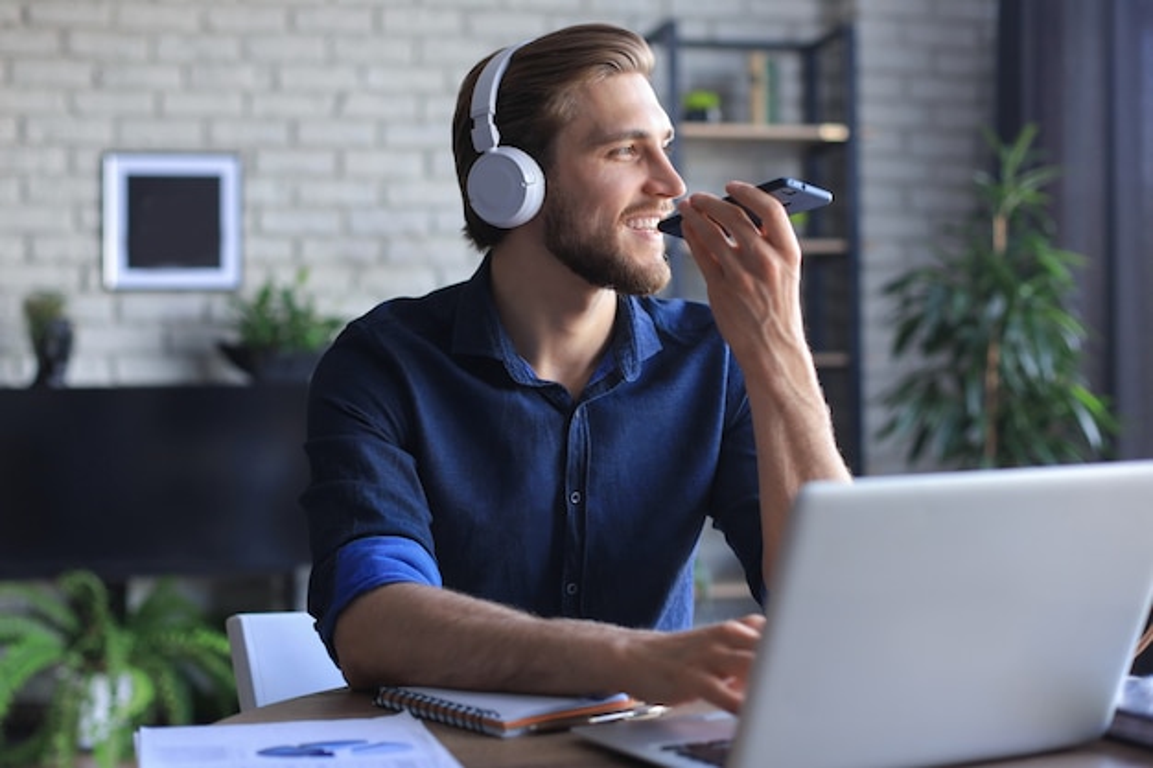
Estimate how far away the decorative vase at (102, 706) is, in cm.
402.3
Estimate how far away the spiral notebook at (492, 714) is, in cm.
116.4
